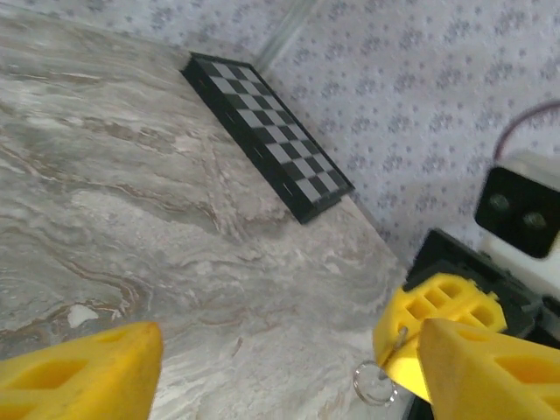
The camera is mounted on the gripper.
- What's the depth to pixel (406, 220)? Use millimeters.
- 782 millimeters
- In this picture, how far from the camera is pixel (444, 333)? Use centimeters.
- 7.9 centimeters
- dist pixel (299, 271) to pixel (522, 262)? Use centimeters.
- 32.1 centimeters
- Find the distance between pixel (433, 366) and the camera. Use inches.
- 3.4 inches
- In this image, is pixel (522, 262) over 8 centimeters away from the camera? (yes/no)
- yes
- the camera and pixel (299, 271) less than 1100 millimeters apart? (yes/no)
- yes
